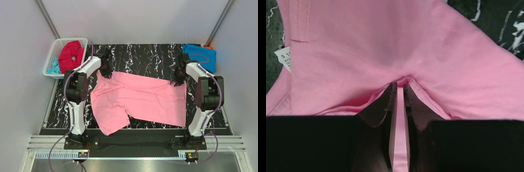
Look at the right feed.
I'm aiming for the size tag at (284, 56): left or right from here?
left
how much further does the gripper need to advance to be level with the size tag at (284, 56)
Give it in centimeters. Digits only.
2
